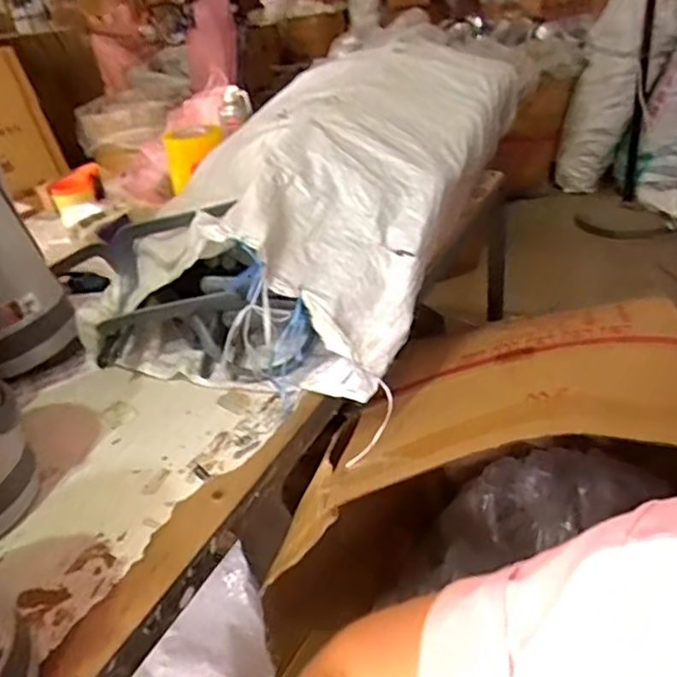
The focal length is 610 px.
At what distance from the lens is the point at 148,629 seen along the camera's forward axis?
20.74 inches

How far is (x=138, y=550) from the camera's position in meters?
0.571

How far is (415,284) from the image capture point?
0.732 m

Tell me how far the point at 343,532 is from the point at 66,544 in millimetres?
483

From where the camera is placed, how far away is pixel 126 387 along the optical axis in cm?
80.2

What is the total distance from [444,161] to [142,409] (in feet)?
1.766

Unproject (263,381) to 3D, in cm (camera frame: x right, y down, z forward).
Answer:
(-9.2, 5.3, 75.6)

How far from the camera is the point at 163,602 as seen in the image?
0.545m

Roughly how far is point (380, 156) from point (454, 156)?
0.129 metres

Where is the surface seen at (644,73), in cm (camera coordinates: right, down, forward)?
(110.6, -95.7, 222.2)

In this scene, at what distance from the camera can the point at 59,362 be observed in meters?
0.873

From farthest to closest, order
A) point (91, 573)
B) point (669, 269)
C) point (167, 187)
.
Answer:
point (669, 269), point (167, 187), point (91, 573)

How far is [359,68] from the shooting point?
112.0 cm

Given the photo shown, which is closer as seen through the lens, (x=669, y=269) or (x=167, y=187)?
(x=167, y=187)

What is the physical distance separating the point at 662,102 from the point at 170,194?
1866mm

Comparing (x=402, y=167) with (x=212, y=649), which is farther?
(x=402, y=167)

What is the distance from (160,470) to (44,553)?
0.133 meters

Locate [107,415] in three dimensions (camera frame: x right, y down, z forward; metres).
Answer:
(-0.286, 0.095, 0.759)

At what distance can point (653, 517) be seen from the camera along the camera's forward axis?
0.768ft

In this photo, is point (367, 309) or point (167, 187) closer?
point (367, 309)

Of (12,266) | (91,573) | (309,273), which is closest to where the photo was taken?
(91,573)

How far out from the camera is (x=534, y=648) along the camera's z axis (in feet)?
0.807

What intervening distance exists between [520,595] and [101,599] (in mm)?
409
